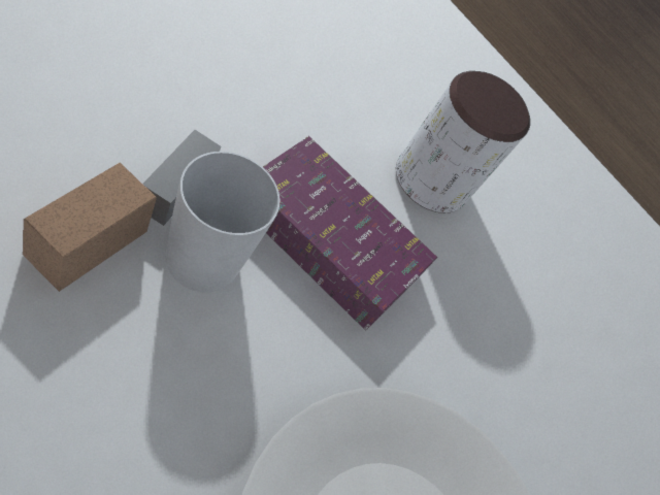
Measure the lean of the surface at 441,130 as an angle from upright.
0 degrees
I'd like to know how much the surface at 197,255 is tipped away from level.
86 degrees
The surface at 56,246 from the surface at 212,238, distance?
97mm
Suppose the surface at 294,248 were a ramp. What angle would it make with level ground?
90 degrees
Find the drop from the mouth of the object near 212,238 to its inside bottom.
86mm
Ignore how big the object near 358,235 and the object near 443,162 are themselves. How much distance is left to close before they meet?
55mm
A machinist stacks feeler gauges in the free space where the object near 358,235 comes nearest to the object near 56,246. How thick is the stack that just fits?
76mm
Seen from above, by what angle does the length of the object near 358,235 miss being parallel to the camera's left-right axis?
41 degrees
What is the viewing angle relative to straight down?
38 degrees
